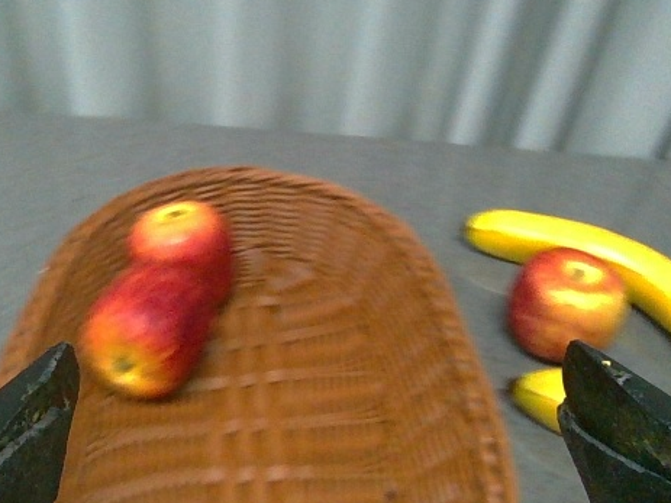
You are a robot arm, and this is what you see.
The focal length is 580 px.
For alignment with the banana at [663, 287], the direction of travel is right.
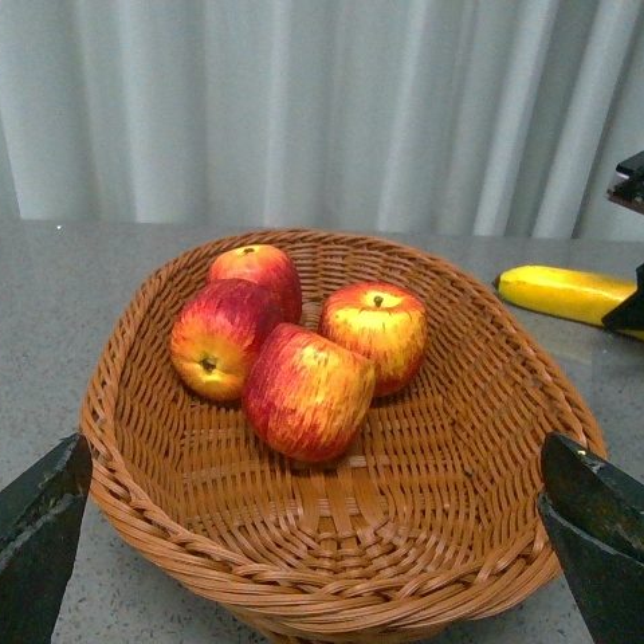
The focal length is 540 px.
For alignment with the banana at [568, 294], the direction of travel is right.
